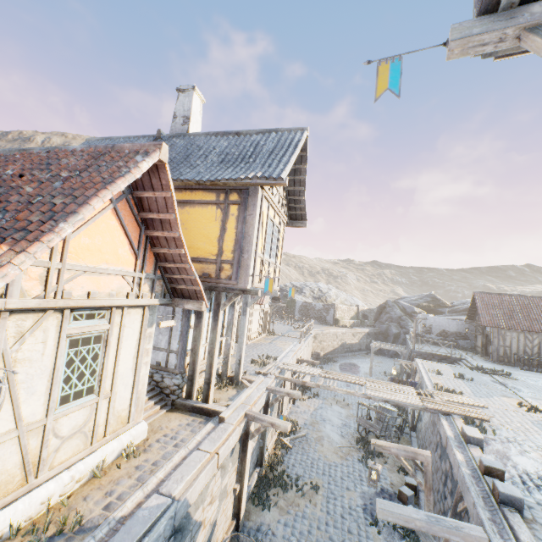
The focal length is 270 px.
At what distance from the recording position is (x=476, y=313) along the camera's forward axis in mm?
27406

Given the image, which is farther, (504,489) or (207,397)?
(207,397)

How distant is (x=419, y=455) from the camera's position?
23.8ft

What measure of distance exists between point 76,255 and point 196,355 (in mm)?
5147

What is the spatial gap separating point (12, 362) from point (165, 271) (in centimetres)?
329

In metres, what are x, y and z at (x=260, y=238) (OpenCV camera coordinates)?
(-0.33, -1.03, 8.56)

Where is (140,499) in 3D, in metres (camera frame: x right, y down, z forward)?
(-2.33, 4.06, 4.82)

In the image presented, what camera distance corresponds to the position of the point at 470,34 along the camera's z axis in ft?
9.02

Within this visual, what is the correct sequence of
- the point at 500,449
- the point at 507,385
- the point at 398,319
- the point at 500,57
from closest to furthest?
1. the point at 500,57
2. the point at 500,449
3. the point at 507,385
4. the point at 398,319

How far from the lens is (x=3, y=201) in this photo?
412 centimetres

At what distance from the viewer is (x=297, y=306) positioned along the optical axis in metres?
40.2

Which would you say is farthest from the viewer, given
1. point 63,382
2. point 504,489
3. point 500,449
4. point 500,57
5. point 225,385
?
point 225,385

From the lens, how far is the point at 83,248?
466cm

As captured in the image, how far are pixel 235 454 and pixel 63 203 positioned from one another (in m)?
7.81

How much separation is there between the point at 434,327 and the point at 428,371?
1615cm

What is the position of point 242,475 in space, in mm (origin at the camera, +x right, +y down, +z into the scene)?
(-861, 6208, 8227)

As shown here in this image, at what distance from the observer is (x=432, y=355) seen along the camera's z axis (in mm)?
24250

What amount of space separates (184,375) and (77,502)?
427cm

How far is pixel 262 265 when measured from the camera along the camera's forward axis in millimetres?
8914

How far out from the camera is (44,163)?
198 inches

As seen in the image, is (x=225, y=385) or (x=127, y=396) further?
(x=225, y=385)

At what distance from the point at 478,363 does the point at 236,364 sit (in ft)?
68.8

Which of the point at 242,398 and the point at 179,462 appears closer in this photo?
the point at 179,462
